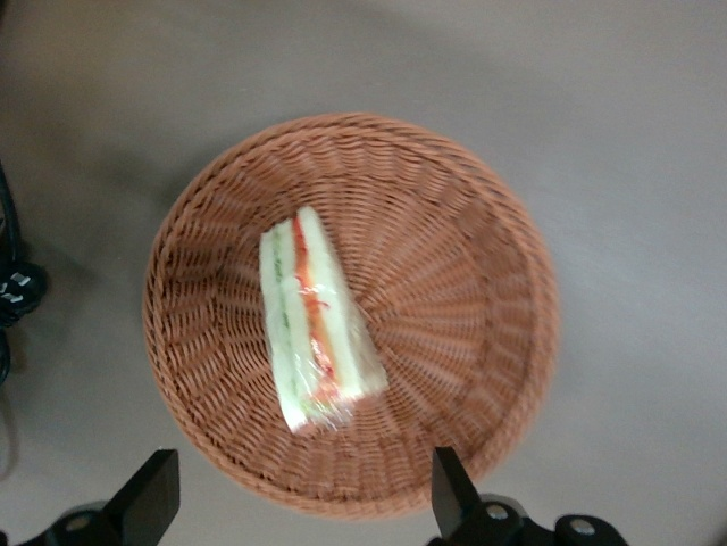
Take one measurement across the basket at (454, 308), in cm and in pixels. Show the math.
True size ≈ 29.3 cm
Opposite edges: (166, 403), (534, 227)
Size in the image = √((534 - 166)² + (403 - 227)²) = 408 px
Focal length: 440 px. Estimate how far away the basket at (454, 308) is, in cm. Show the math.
Distance from the camera = focal length × true size / size in the image = 440 × 29.3 / 408 = 31.6 cm
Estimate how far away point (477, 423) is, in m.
0.334
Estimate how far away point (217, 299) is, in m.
0.355
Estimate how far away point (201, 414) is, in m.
0.339
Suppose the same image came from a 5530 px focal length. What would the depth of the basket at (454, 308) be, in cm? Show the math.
Distance from the camera = focal length × true size / size in the image = 5530 × 29.3 / 408 = 397.1 cm
